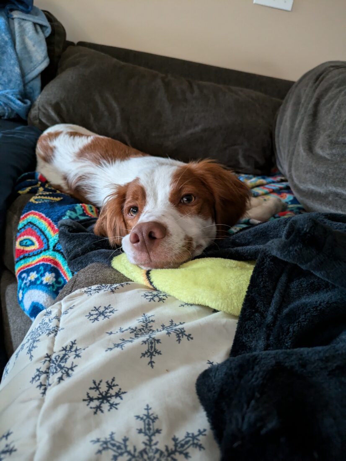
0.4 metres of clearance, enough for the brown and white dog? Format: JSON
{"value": true}

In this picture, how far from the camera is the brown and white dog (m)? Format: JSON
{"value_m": 0.764}

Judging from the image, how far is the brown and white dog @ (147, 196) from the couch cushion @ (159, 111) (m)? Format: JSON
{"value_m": 0.515}

